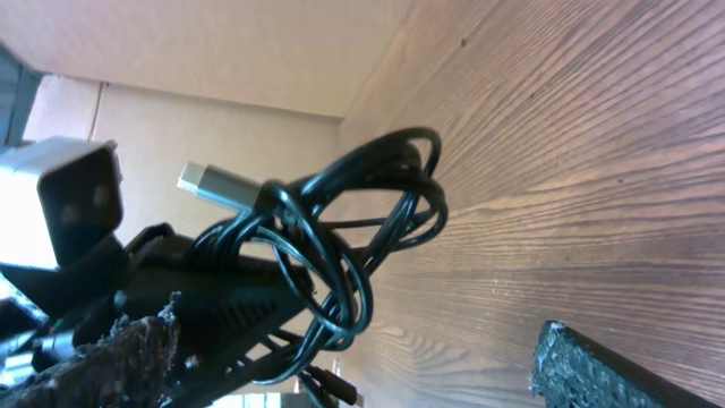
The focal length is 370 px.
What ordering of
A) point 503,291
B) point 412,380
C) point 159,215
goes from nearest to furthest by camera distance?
point 503,291
point 412,380
point 159,215

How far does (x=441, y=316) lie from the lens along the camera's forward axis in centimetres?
48.1

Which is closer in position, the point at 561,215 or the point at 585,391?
the point at 585,391

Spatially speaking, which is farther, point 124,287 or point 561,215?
point 561,215

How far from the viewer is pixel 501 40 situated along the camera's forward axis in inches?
15.35

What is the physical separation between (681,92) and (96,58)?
3.335ft

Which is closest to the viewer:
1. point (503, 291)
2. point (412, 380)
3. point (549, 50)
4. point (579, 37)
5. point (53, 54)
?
point (579, 37)

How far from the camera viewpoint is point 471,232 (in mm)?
425

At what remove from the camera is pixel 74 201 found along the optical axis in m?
0.14

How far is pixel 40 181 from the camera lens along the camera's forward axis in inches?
4.85

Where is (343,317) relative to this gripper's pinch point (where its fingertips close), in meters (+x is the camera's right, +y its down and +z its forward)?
(-0.006, 0.011, 0.052)

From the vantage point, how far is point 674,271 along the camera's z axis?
0.22 m

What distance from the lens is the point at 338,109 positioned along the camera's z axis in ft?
3.36

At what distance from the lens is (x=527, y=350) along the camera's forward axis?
0.33m

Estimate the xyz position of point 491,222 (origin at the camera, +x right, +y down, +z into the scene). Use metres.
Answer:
(0.141, 0.022, 0.393)

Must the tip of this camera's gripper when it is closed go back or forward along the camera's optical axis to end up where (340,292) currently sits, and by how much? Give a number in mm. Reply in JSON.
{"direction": "forward", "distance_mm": 46}

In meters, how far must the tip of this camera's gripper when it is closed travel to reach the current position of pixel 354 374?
0.84

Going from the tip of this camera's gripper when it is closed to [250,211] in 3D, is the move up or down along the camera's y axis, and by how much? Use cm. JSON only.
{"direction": "up", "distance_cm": 3.1}

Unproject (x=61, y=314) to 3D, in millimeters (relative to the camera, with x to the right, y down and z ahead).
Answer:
(-123, 47, 151)

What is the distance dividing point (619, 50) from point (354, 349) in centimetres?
77.6

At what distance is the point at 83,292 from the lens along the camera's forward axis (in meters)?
0.16

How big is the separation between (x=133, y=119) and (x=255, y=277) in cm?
106.2

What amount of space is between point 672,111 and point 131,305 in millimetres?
314

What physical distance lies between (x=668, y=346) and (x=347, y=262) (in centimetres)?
21.9

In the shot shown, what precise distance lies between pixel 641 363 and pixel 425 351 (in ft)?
1.03

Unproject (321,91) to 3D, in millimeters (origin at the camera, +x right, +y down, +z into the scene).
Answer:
(-97, -279, 929)

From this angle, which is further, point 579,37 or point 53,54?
point 53,54
